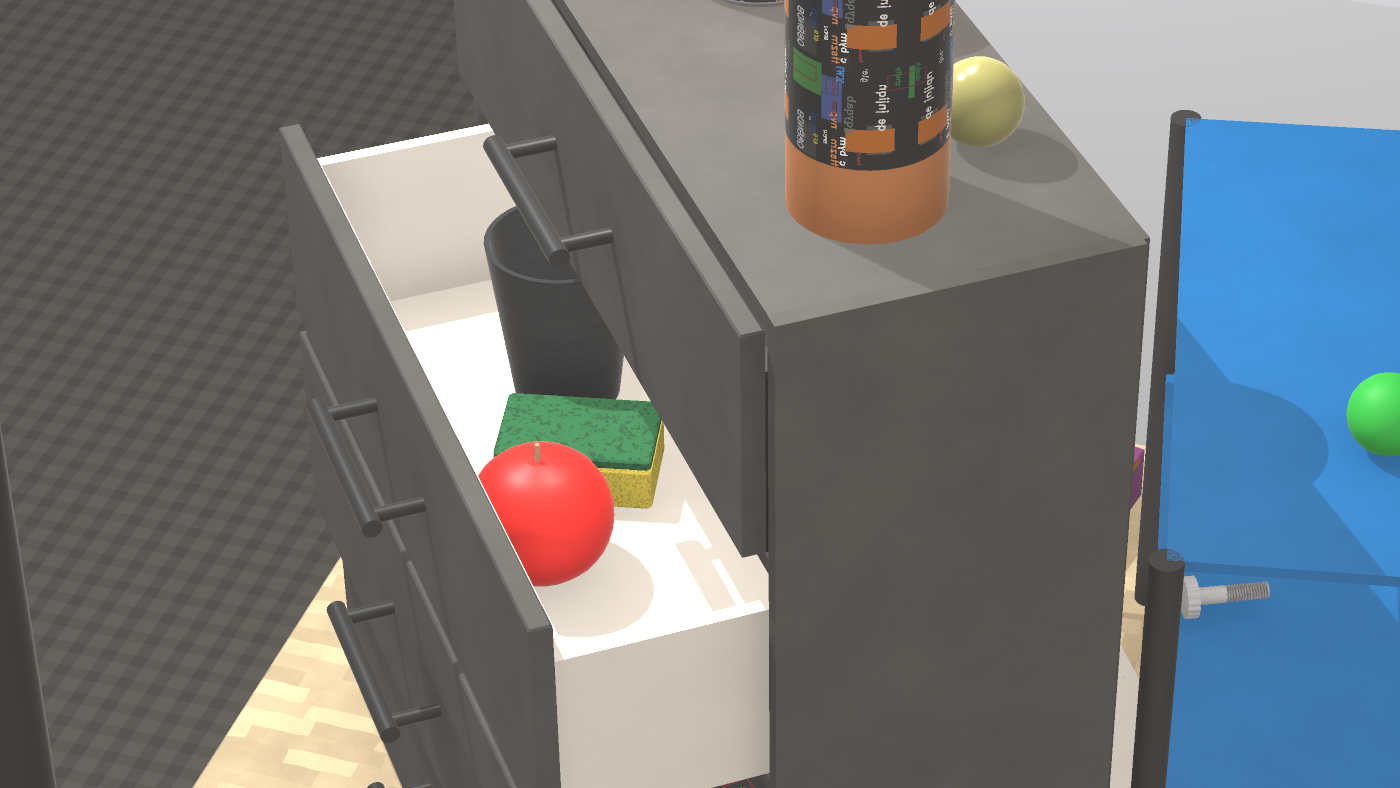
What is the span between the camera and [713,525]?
1.90 meters

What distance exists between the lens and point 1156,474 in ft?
7.31

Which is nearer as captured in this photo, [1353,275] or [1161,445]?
[1353,275]

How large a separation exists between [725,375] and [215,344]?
2053mm

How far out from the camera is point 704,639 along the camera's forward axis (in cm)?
168.2

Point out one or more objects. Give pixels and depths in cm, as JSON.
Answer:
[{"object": "bolt", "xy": [1217, 595], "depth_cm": 199.0}, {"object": "sponge", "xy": [596, 435], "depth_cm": 191.0}]

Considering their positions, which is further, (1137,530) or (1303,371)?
(1137,530)

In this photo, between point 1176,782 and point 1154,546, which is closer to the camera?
point 1176,782

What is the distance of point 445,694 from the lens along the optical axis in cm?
187.3

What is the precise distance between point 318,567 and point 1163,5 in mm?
1223

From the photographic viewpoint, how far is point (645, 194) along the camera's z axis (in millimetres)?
1681

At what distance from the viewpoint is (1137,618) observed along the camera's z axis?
228.4cm

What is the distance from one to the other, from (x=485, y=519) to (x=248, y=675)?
1.54 meters

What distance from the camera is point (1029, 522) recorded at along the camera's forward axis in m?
1.69

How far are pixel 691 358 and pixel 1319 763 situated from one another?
461 mm

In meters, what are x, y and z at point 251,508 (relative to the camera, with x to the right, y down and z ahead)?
(-0.428, 0.109, 3.393)

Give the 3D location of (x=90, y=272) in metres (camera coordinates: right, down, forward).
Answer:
(-0.636, -0.127, 3.714)

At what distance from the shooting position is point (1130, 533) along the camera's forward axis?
235.3cm
